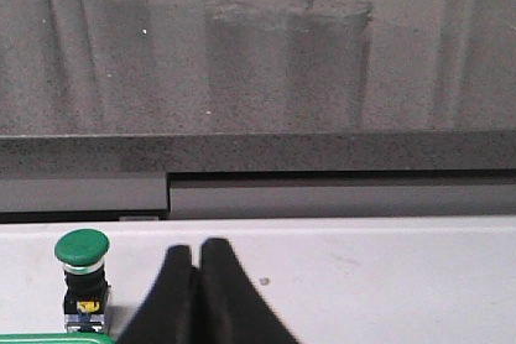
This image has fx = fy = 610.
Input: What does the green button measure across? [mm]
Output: roughly 38 mm
